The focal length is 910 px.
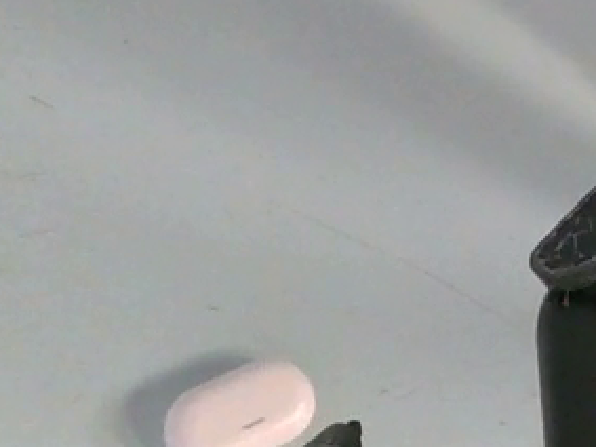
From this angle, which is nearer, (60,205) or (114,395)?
(114,395)

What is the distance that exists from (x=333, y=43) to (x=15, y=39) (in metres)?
0.158

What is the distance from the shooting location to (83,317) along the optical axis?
0.436 m

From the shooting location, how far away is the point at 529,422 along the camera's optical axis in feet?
1.494

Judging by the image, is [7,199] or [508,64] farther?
[508,64]

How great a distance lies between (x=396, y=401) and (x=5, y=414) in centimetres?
17.2

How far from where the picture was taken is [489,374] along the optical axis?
46.3 cm

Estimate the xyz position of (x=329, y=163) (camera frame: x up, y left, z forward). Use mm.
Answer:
(31, -19, 497)

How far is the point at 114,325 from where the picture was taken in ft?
1.434

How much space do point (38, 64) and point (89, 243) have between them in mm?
96

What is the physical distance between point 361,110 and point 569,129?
0.430 feet

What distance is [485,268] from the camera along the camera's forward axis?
1.602 ft

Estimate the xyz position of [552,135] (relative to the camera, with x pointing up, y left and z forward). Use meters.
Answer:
(0.054, -0.153, 0.538)

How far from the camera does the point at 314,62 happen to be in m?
0.523

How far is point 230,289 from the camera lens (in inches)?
17.94

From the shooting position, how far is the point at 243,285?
0.457 metres

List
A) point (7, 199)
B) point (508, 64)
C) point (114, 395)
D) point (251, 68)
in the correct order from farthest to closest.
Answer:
1. point (508, 64)
2. point (251, 68)
3. point (7, 199)
4. point (114, 395)

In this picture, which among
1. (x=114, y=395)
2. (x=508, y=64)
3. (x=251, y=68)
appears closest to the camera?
(x=114, y=395)

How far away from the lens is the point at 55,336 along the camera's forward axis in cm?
43.0

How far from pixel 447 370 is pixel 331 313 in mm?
66

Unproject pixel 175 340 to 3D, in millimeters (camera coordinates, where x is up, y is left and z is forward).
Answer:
(-55, 54, 440)

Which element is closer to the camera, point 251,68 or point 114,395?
point 114,395

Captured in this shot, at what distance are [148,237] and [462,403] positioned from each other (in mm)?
172
